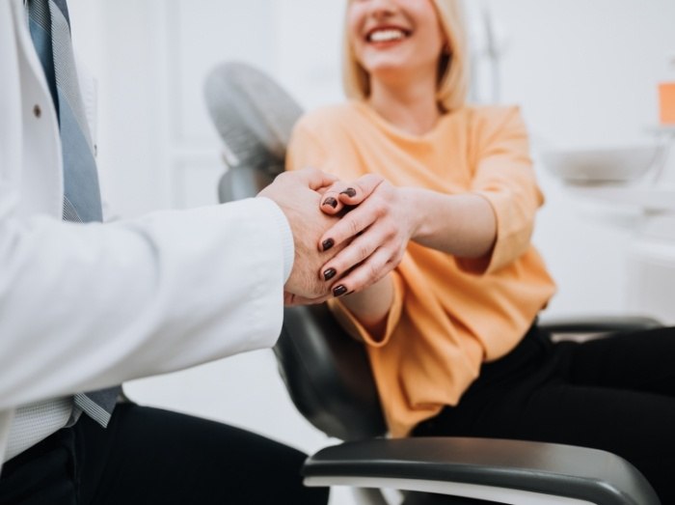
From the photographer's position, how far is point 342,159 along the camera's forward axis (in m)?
0.94

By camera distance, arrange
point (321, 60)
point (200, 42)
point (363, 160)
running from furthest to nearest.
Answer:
1. point (200, 42)
2. point (321, 60)
3. point (363, 160)

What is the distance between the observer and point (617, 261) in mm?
2301

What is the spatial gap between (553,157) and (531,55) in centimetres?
119

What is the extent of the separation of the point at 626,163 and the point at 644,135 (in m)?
0.73

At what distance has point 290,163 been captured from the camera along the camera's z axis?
0.95m

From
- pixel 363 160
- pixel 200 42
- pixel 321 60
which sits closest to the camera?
pixel 363 160

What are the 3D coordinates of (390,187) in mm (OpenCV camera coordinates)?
(61, -75, 703)

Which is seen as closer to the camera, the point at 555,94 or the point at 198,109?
the point at 555,94

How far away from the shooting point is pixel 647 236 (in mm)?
1189

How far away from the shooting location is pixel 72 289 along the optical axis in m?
0.41

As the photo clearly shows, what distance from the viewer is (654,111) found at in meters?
2.14

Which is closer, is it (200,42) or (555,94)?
(555,94)

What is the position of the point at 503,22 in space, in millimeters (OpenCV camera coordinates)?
(646, -891, 2336)

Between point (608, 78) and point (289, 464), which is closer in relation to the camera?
point (289, 464)

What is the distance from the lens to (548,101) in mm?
2322

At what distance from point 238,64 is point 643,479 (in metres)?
0.86

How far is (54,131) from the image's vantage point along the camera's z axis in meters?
0.53

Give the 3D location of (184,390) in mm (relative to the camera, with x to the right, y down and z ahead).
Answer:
(-599, 540, 2357)

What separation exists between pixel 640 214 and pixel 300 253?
89cm

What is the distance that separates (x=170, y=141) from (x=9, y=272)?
3.66 metres

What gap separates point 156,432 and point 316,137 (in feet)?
1.61

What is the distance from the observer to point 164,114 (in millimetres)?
3828
